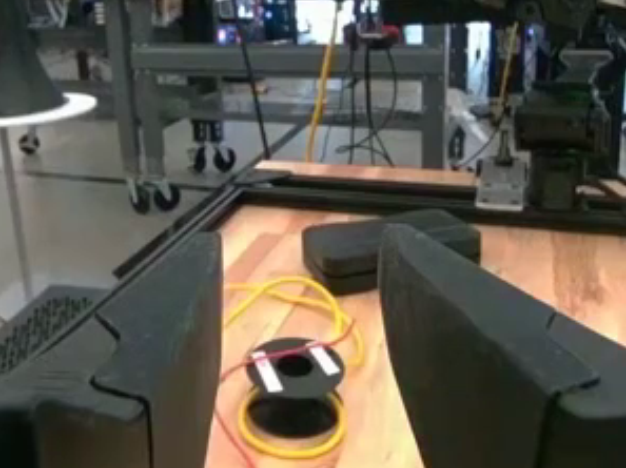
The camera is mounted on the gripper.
Question: please estimate depth for the spool
[centimeters] Just the number.
Answer: 44.0

Question: How wide is the spool where the fingers would close on it in centimeters? Just the number.
Answer: 5.4

